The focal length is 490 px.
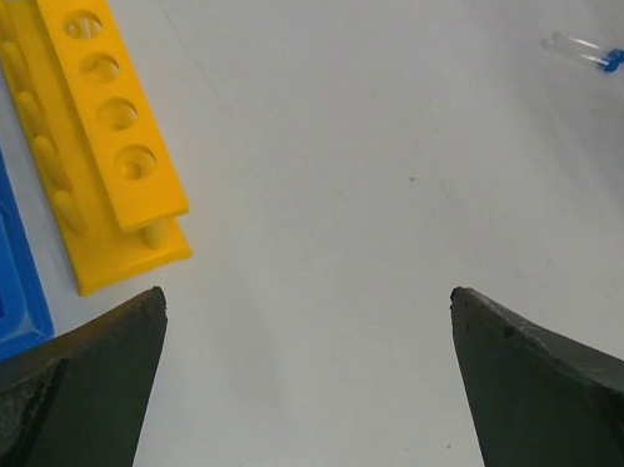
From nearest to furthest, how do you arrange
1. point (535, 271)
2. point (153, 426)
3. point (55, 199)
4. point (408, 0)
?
point (55, 199), point (153, 426), point (535, 271), point (408, 0)

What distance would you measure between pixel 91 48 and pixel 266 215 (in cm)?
16.2

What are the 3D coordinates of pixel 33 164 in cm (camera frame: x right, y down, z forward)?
(-19.7, -4.9, 34.4)

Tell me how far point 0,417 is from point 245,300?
0.924 ft

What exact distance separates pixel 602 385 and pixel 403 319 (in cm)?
30.9

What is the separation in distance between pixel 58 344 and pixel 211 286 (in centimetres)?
25.0

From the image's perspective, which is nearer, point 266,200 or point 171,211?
point 171,211

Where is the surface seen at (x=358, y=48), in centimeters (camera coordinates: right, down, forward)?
(4.3, -17.1, 45.3)

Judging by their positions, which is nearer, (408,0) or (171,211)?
(171,211)

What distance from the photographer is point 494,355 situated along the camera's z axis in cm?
11.3

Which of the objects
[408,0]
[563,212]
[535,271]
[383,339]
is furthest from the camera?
[408,0]

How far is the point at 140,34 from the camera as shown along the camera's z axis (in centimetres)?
39.9

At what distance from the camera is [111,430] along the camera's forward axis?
0.108 meters

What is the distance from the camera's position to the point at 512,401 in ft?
0.337

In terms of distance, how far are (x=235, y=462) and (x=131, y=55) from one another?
0.316 meters

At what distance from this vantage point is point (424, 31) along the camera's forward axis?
48.2cm

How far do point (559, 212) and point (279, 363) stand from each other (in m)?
0.298

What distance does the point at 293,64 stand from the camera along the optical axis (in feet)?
1.406

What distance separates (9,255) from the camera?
0.246m

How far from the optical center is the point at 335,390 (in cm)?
34.8

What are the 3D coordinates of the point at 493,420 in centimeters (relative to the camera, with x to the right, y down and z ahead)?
(4.3, 4.4, 11.4)

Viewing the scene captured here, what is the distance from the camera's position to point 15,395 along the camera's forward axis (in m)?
0.075
